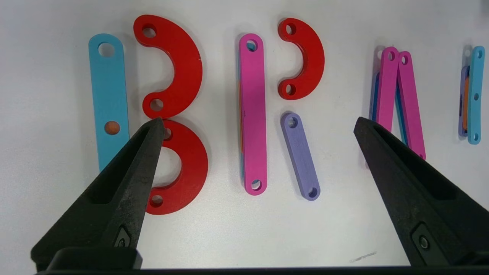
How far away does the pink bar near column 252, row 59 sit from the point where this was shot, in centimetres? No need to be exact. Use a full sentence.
From where the picture was taken, the pink bar near column 252, row 59 is about 20 cm away.
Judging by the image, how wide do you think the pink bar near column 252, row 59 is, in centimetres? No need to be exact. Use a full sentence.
The real-world width of the pink bar near column 252, row 59 is close to 2 cm.
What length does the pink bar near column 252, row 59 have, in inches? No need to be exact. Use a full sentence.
Measured end to end, the pink bar near column 252, row 59 is approximately 5 in.
